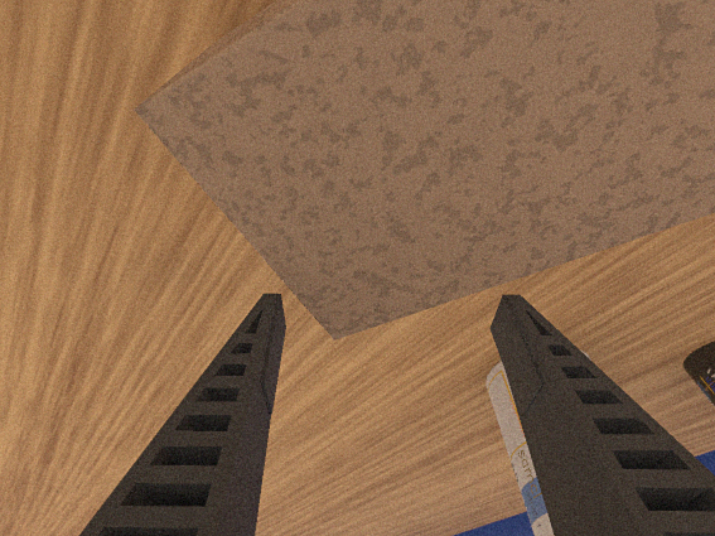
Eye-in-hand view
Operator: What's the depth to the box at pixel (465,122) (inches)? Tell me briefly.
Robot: Around 3.5 inches.
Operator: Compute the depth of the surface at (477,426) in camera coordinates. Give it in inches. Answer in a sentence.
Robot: It's 13.6 inches away.
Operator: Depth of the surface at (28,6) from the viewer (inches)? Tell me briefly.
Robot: 5.0 inches or so.
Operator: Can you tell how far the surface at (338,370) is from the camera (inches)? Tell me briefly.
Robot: Roughly 11.1 inches.
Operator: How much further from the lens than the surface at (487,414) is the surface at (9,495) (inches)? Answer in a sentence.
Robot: I'd say 4.0 inches.
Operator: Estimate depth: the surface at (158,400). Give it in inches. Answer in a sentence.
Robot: The depth is 11.9 inches.
